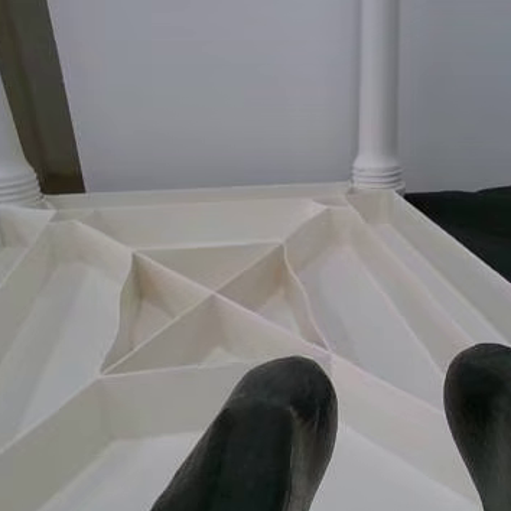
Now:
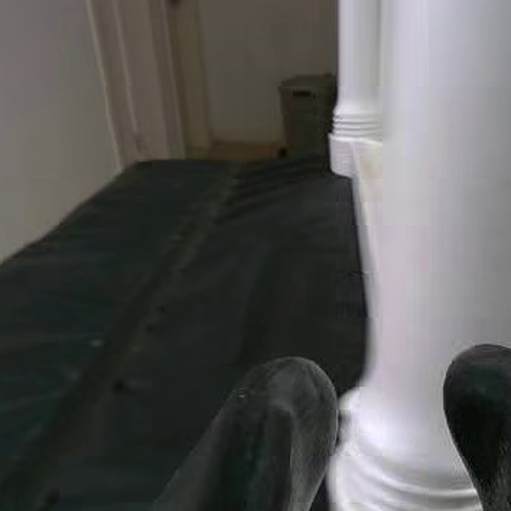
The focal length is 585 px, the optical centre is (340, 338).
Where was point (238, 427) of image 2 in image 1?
on the gripper
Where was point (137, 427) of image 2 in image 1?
out of view
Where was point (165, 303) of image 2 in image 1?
out of view
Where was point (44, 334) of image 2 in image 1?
out of view
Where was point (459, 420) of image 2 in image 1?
on the gripper
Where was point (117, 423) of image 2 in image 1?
out of view
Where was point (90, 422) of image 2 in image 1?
out of view
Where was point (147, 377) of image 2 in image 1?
out of view
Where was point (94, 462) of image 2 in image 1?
out of view
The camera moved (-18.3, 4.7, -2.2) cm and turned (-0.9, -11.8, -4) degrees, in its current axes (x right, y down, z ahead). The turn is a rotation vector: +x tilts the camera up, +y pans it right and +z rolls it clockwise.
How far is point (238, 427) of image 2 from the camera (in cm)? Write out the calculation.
Match in image 1: it moves with the camera, so can't triangulate
Depth by eye: about 7.0 cm
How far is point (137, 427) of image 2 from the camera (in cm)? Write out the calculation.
Match in image 1: out of view, so can't triangulate
Depth by eye: about 24.7 cm
